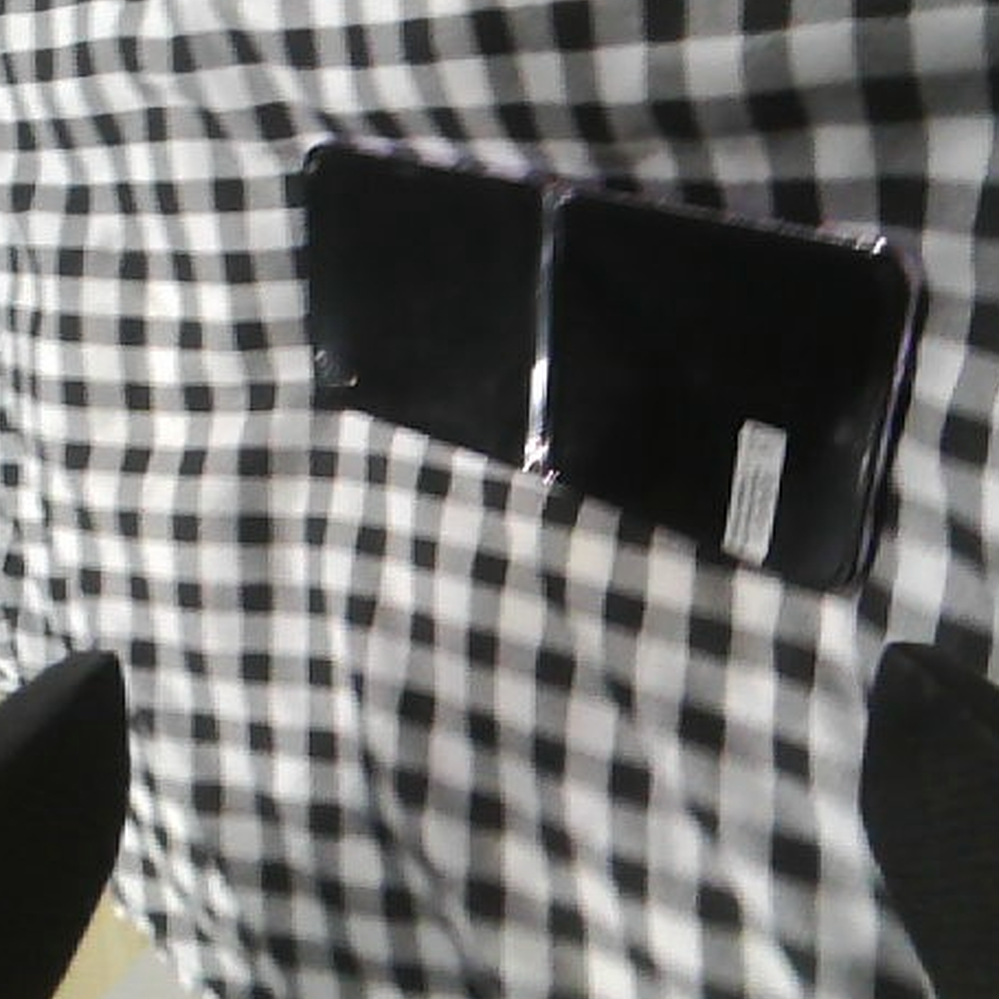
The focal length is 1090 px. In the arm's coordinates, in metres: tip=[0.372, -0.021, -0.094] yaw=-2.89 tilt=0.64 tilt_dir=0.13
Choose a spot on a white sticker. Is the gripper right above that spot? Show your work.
White sticker: pixel (754, 490)
Where the gripper would land: (859, 476)
Offset right in the image ≈ -0.023 m
Offset up in the image ≈ -0.009 m
Image right, in the arm's axes = (cos(yaw), sin(yaw)) = (cos(-2.89), sin(-2.89)) = (-0.969, -0.249)
Image up, in the arm's axes = (-sin(yaw), cos(yaw)) = (0.249, -0.969)
Move = offset right · image right + offset up · image up = -0.023 · (-0.969, -0.249) + (-0.009) · (0.249, -0.969) = (0.020, 0.014) m
New position = tip + move = (0.372, -0.021) + (0.020, 0.014) = (0.392, -0.007) m
Length of the move = √(0.020² + 0.014²) = 0.024 m
Lined up (within 0.02 m)? 0.024 ≥ 0.02, so no
